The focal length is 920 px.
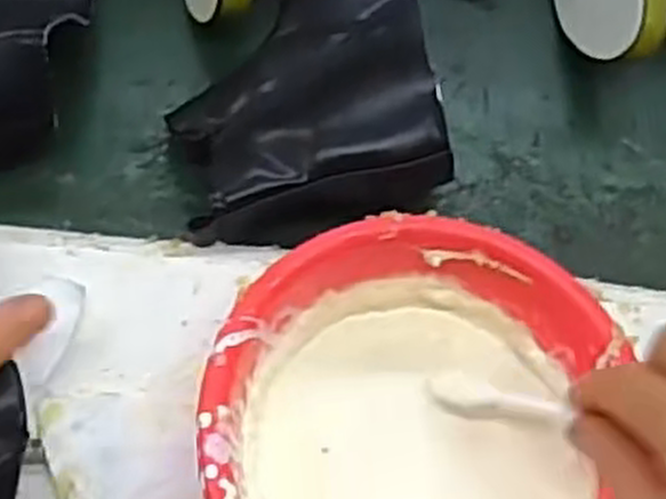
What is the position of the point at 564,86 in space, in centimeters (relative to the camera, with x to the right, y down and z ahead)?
(16.0, -11.3, 63.2)

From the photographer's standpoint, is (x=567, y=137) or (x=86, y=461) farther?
(x=567, y=137)

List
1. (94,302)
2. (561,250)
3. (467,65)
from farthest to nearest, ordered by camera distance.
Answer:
(467,65), (561,250), (94,302)

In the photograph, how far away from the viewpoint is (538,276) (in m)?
0.438

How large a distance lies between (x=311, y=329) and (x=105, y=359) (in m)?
0.106

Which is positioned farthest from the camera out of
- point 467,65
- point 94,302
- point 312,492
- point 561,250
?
point 467,65

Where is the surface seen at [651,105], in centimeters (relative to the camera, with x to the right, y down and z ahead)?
(21.8, -9.9, 63.0)

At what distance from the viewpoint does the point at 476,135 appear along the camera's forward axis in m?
0.602

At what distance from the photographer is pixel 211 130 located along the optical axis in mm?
537

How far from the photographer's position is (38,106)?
1.796 ft

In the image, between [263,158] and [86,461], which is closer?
[86,461]

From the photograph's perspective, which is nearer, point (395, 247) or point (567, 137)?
point (395, 247)

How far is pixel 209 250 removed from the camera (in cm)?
50.7

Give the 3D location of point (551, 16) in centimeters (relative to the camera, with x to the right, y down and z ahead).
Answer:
(15.8, -16.9, 65.9)

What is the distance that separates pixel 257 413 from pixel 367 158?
0.155m

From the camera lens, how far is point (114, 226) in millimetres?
544

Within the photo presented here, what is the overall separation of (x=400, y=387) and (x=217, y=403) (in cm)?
10.3

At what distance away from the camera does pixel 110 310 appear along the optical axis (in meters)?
0.481

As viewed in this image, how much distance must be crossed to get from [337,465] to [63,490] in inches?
5.04

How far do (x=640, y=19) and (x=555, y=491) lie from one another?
0.989ft

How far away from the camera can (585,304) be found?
43.0 cm

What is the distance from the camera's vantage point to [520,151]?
59.9cm

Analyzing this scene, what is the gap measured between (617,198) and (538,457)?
0.678 feet
